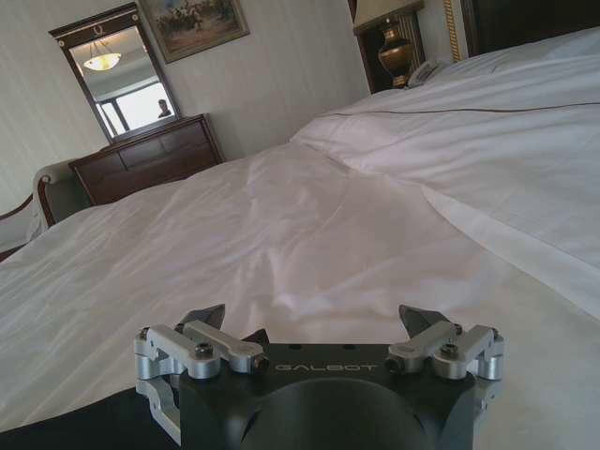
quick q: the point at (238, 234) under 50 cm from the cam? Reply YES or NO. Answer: NO
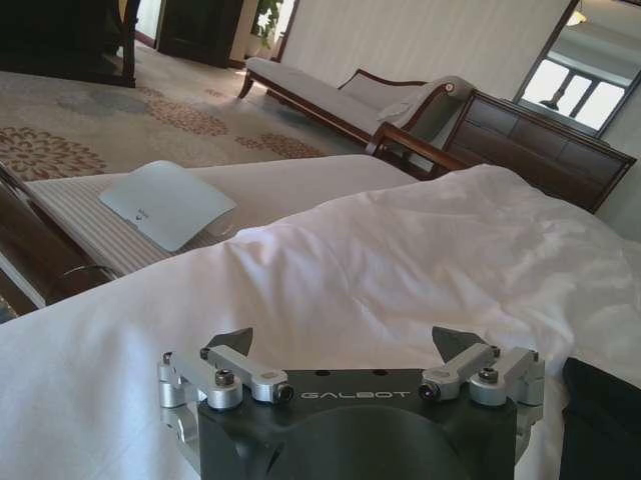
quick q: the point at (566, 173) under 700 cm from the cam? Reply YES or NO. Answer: YES
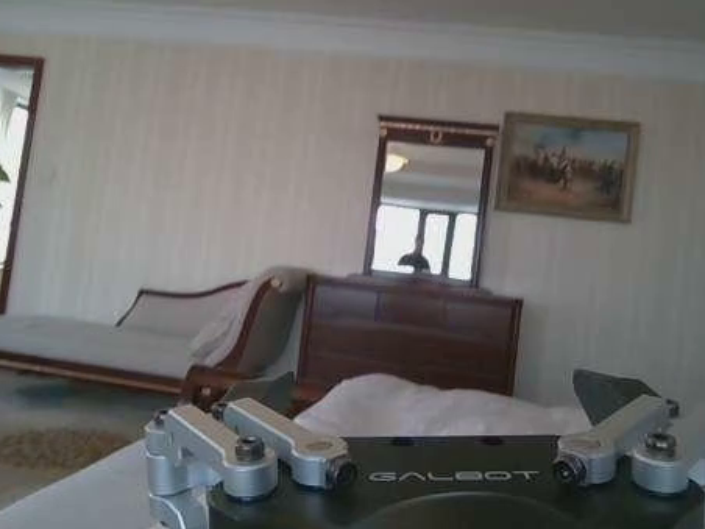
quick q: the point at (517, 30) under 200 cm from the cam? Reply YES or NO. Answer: NO
